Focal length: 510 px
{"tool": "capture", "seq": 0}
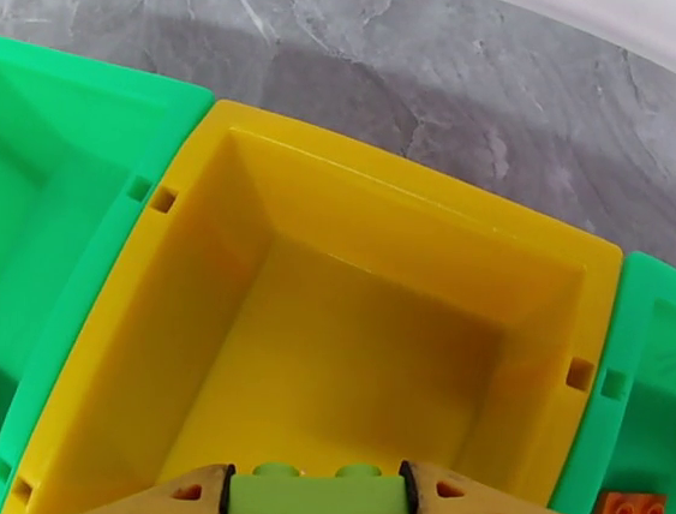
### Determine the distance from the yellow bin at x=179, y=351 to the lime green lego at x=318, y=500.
About 8.4cm.

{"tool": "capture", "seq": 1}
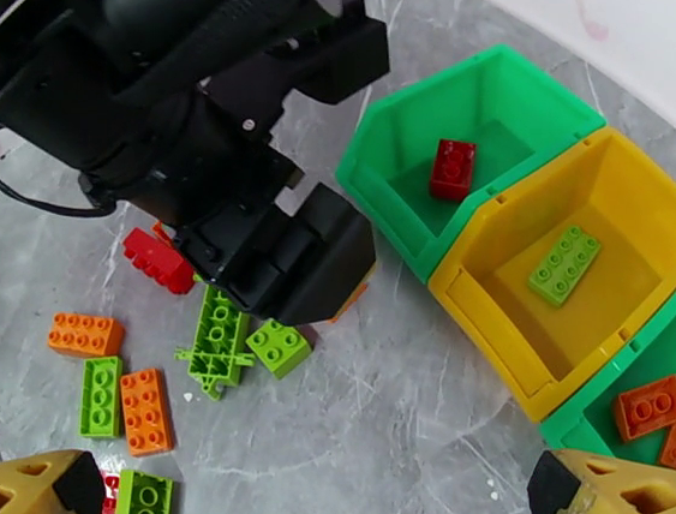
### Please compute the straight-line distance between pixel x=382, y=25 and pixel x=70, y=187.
About 40.4cm.

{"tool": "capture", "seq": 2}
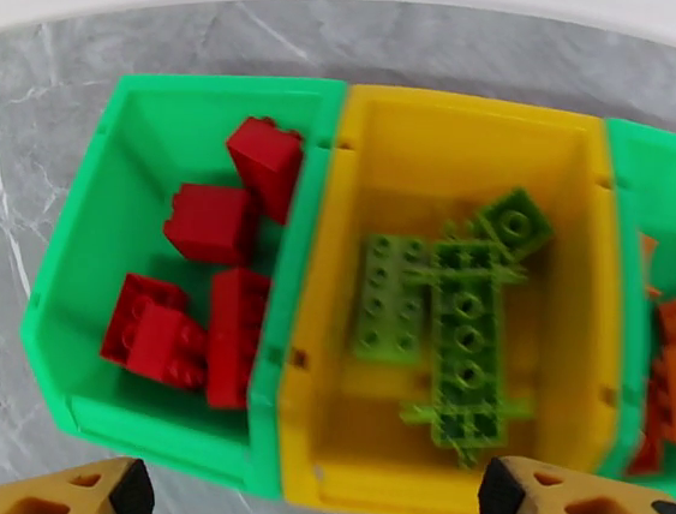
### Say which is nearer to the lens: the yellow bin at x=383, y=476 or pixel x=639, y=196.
The yellow bin at x=383, y=476.

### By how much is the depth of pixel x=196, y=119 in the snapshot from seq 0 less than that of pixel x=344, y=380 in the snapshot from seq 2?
10.8cm.

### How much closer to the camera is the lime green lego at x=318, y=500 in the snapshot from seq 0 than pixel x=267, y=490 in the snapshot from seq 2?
11.0cm.

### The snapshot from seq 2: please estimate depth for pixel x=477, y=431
About 20.7cm.

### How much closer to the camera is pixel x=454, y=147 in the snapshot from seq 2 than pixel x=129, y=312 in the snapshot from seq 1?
16.0cm.

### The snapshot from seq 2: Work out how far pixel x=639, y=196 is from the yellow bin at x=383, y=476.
About 19.1cm.

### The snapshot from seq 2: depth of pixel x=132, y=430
About 20.5cm.

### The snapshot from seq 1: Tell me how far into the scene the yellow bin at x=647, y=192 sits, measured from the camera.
About 31.3cm.

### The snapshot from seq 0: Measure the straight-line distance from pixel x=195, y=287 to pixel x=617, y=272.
About 11.9cm.

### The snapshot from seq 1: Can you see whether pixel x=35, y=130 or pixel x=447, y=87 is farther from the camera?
Pixel x=447, y=87.

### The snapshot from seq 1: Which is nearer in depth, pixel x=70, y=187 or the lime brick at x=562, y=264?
The lime brick at x=562, y=264.

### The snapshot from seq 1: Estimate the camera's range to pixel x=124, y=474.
About 28.9cm.

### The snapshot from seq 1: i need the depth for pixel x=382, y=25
About 22.9cm.

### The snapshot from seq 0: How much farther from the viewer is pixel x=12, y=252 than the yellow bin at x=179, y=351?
About 5.3cm.

